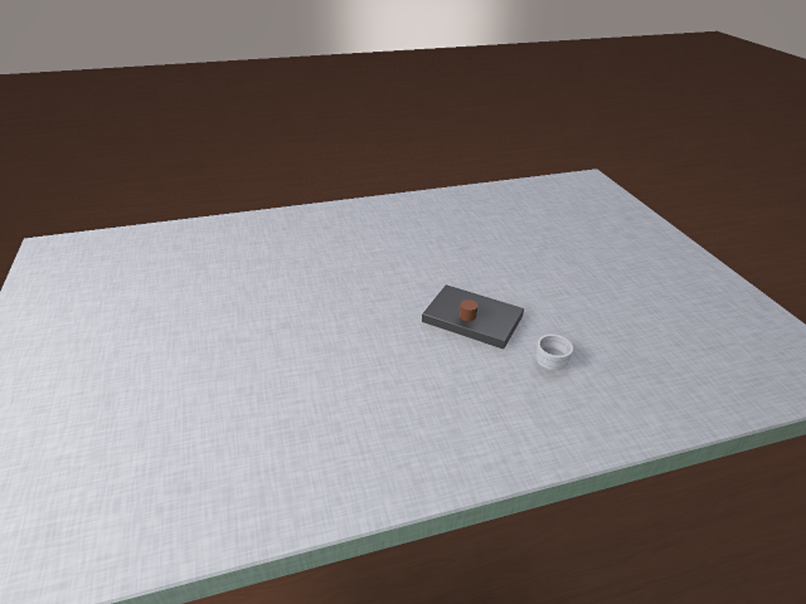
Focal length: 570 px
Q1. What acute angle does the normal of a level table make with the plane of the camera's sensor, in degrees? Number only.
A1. 37

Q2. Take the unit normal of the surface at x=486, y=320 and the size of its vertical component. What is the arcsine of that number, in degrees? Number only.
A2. 90

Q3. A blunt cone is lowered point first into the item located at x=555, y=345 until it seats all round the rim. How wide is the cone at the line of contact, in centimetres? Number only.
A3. 3

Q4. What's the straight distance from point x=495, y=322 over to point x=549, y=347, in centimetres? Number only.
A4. 7

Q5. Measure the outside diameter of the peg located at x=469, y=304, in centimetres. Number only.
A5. 2

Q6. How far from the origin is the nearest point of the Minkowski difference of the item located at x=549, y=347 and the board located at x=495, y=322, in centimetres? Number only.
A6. 3

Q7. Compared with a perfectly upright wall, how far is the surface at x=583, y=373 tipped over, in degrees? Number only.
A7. 90

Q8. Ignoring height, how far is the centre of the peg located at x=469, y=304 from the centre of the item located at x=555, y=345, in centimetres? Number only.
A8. 11

